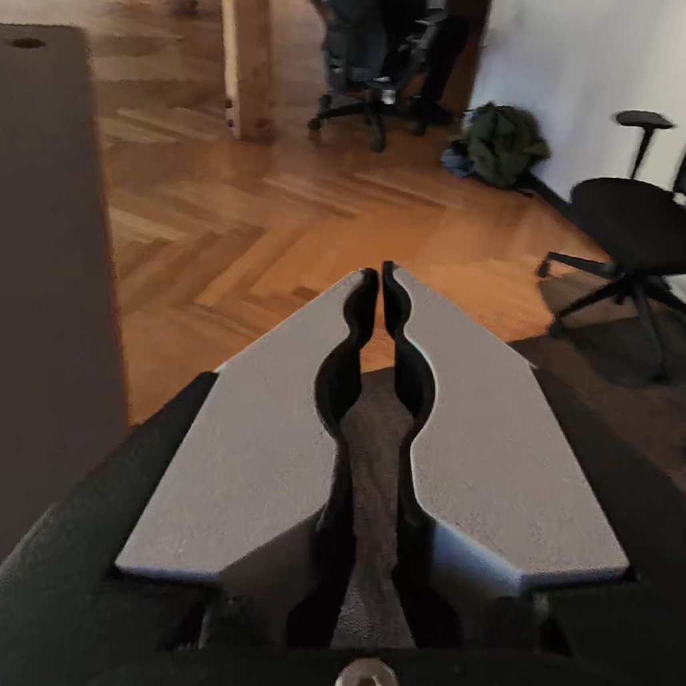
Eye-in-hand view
The camera is separated from the surface at (187, 86) by 3.2 m.
The distance of the surface at (190, 464) from the chair at (367, 26) is about 2.9 m.
The picture puts the green bag at (503, 143) at a depth of 2.7 m.
